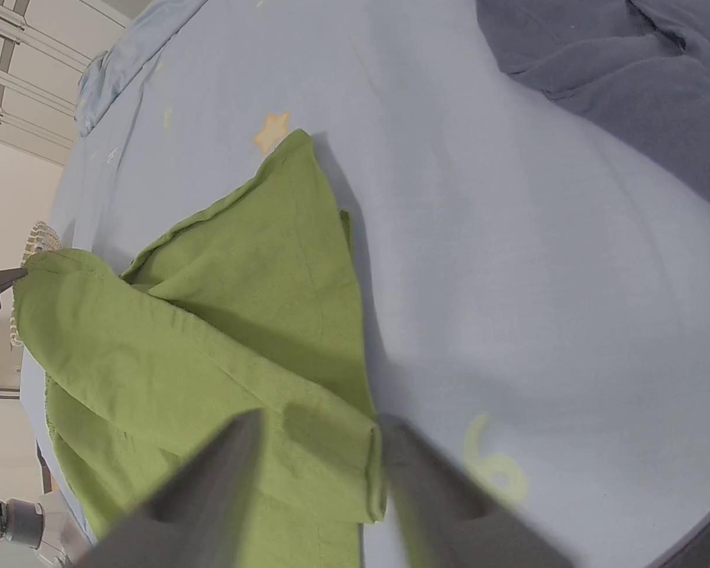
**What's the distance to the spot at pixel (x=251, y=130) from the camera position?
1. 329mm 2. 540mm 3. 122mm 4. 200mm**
4

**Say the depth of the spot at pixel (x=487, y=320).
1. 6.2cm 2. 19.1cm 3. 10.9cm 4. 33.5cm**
3

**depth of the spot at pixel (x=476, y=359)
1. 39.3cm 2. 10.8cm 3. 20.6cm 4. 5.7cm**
2

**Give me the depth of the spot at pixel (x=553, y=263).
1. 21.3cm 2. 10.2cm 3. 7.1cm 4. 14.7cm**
2

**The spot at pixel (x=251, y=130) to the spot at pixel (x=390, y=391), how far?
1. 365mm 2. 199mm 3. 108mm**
2

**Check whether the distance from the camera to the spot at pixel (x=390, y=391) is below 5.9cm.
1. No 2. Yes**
1

